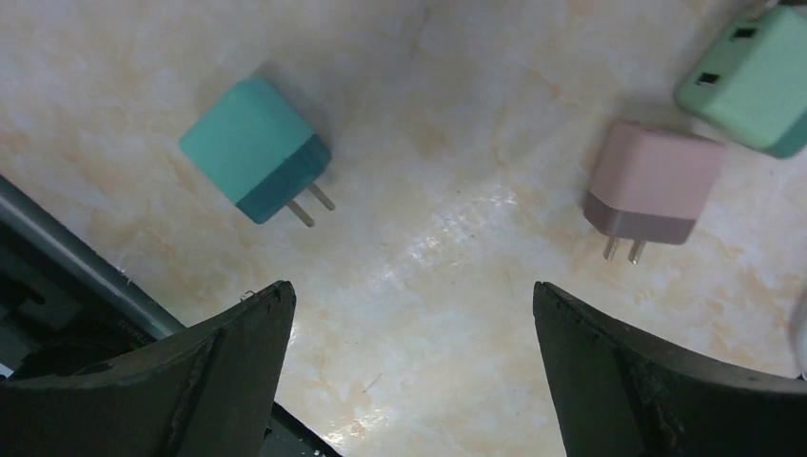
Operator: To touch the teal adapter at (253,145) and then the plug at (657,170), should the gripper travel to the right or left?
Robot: Right.
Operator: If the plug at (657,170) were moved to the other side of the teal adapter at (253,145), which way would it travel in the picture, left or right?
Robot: Left.
